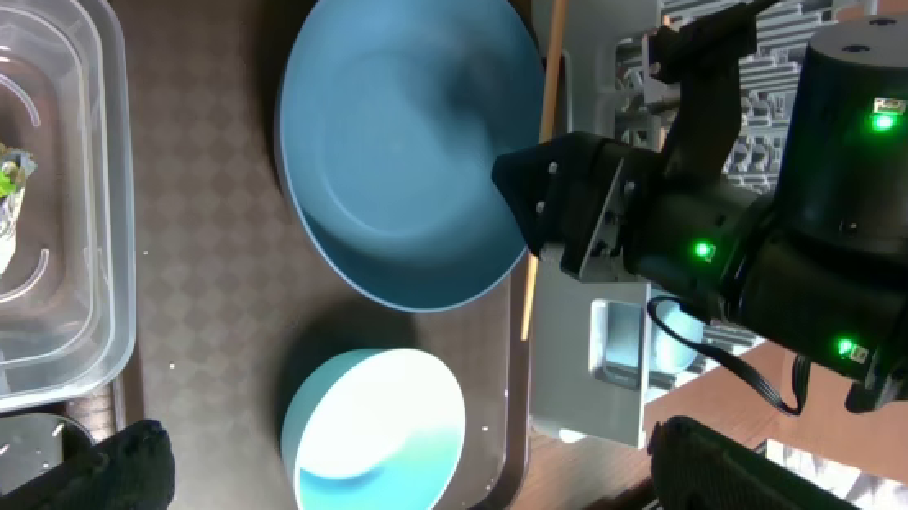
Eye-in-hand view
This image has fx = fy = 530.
My fingers vs the thin wooden chopstick at (559,9): how far apart, left to right? Report lengths in cm. Answer in a sentence.
=> To be in line with the thin wooden chopstick at (559,9), the fingertips should slide 9.8 centimetres right.
Estimate how much forward motion is left before the fingertips draw level with the thin wooden chopstick at (559,9). Report lengths in cm. Answer in a sentence.
=> The forward offset of the thin wooden chopstick at (559,9) from the gripper's fingertips along the gripper's axis is 31.0 centimetres.
Self-check: in my camera frame, up or down to aim at the thin wooden chopstick at (559,9)? Answer in a sentence.
=> To point right at the thin wooden chopstick at (559,9), the image-frame shift for the gripper is up.
